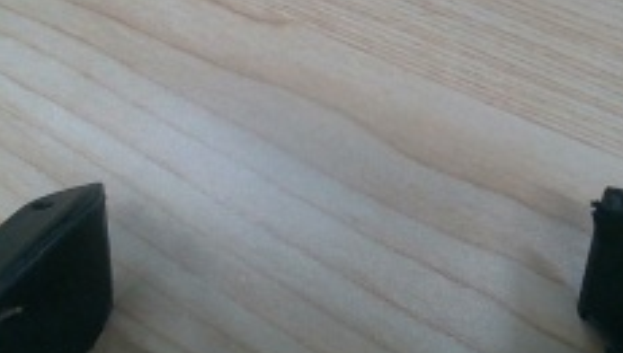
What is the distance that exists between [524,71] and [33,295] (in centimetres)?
10.7

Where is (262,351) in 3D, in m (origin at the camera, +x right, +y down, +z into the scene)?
(-0.008, 0.030, 0.098)

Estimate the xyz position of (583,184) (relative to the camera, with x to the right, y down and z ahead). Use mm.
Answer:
(53, 2, 116)

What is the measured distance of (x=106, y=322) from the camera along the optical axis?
0.327 ft

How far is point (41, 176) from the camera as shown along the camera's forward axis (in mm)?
112

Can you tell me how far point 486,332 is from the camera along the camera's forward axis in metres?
0.101

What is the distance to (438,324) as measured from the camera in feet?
0.333

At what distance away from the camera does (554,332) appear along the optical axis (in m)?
0.102

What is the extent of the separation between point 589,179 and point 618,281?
3.8 cm

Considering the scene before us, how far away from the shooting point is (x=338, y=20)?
0.134 meters

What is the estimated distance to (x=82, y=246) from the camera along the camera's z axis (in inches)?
3.10

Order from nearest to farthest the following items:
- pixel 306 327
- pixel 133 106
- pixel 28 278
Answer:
pixel 28 278, pixel 306 327, pixel 133 106

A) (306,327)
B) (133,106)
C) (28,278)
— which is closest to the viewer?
(28,278)

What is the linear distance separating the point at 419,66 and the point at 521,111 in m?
0.023

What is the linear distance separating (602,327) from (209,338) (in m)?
0.065

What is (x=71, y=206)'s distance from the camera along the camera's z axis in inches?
3.12

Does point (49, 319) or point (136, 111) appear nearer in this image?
point (49, 319)

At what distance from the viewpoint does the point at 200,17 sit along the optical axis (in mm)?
133

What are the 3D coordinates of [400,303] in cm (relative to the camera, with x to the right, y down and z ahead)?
(1.5, 2.2, 10.3)

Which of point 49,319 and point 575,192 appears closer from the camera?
point 49,319

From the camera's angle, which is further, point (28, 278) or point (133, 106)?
point (133, 106)

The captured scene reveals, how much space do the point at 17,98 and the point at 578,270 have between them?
0.116 m

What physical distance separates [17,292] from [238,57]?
3.05 inches
